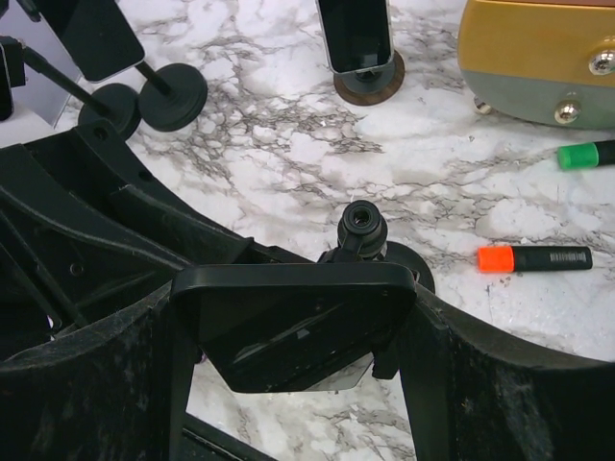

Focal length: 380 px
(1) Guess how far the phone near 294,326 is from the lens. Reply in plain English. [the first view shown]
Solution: That's 117 mm.
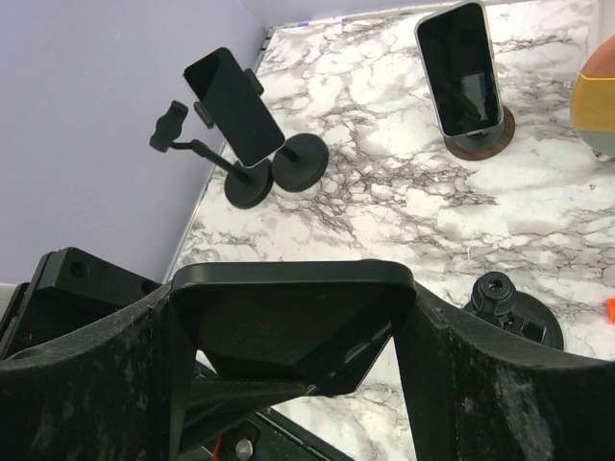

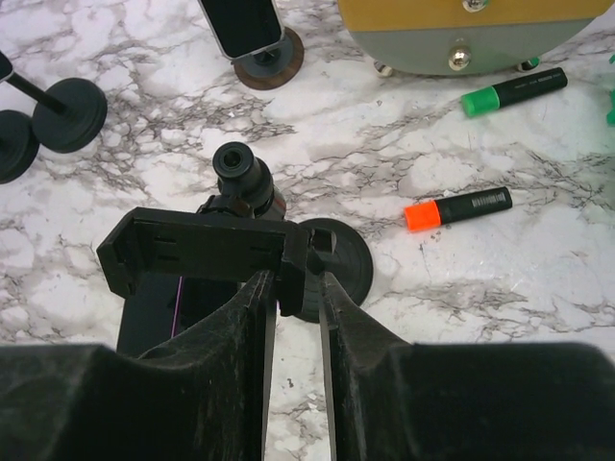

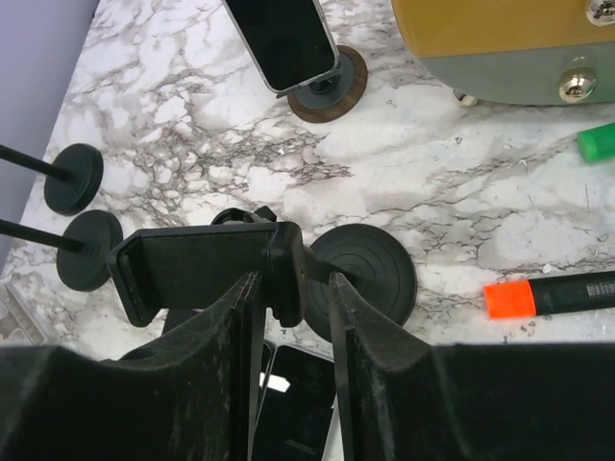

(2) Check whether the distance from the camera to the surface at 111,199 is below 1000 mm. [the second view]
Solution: yes
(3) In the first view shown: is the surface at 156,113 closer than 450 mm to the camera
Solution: no
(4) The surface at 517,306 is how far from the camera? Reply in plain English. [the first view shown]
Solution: Its depth is about 387 mm.
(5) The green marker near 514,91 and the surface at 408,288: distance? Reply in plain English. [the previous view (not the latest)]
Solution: My estimate is 238 mm.
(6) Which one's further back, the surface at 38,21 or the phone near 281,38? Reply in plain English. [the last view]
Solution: The surface at 38,21 sits farther back.
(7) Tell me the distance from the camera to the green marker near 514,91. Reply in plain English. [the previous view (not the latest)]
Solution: The depth is 396 mm.
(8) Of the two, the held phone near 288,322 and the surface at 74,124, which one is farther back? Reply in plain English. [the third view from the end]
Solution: The surface at 74,124 lies farther out.
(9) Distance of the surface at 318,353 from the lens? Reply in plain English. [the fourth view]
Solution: About 350 mm.
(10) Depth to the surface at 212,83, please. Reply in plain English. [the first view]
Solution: Depth: 568 mm.
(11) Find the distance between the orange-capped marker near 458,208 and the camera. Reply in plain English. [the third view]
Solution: Roughly 380 mm from the viewpoint.
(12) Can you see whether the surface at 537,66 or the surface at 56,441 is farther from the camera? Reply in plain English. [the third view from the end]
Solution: The surface at 537,66 sits farther back.
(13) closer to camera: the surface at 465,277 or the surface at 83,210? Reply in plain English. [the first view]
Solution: I'd say the surface at 83,210.
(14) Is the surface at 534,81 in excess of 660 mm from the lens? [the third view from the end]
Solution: no
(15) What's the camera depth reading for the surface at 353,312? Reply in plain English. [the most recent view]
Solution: Looks like 99 mm.
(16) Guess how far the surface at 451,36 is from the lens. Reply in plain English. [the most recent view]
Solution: Maybe 248 mm.
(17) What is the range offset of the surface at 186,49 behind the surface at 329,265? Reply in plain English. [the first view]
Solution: I'd say 499 mm.
